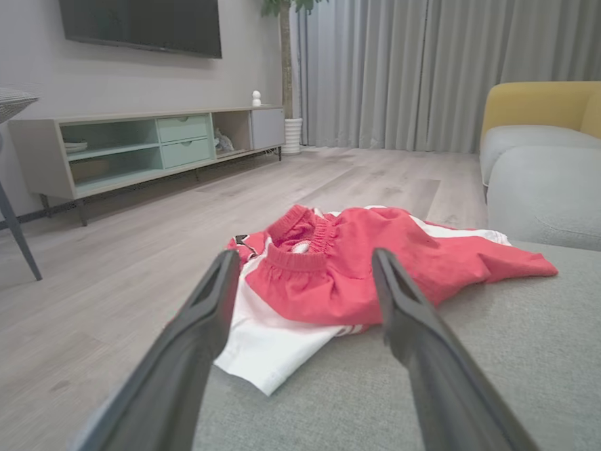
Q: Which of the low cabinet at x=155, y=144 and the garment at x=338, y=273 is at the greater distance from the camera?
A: The low cabinet is deeper.
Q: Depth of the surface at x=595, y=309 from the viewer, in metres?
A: Roughly 0.284 m.
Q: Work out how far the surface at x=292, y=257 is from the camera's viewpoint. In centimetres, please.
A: Looks like 29.6 cm.
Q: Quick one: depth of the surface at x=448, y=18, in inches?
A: Close to 126.3 in.
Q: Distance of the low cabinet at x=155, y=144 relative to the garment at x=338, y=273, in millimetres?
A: Looks like 1910 mm.
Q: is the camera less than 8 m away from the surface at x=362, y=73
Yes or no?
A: yes
